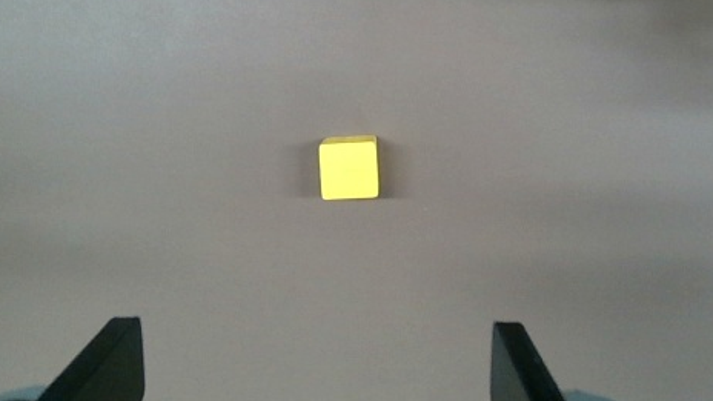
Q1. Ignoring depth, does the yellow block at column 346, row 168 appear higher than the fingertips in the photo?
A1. yes

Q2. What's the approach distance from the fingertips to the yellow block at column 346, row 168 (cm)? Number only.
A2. 35.5

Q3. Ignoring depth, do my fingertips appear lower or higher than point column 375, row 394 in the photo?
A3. higher

